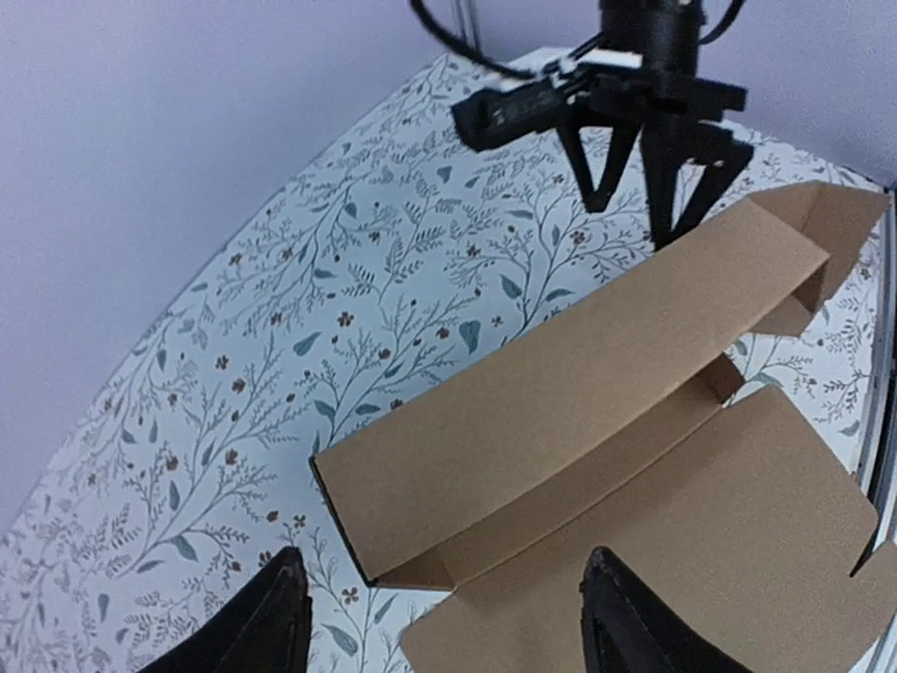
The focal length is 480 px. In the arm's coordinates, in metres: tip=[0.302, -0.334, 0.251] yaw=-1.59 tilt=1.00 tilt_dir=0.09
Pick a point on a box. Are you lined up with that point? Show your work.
Box: at (590, 435)
Spot straight below the gripper: (507, 590)
Error right in the picture ≈ 0.043 m
Error up in the picture ≈ 0.053 m
Picture right, in the arm's axes = (cos(yaw), sin(yaw)) = (cos(-1.59), sin(-1.59)) = (-0.019, -1.000)
Picture up, in the arm's axes = (-sin(yaw), cos(yaw)) = (1.000, -0.019)
Move = error right * picture right + error up * picture up = 0.043 * (-0.019, -1.000) + 0.053 * (1.000, -0.019) = (0.052, -0.044) m
Target = tip + move = (0.302, -0.334) + (0.052, -0.044) = (0.354, -0.378) m
Length of the move = sqrt(0.052^2 + (-0.044)^2) = 0.068 m
Lined up (within 0.02 m)? 0.068 >= 0.02, so no
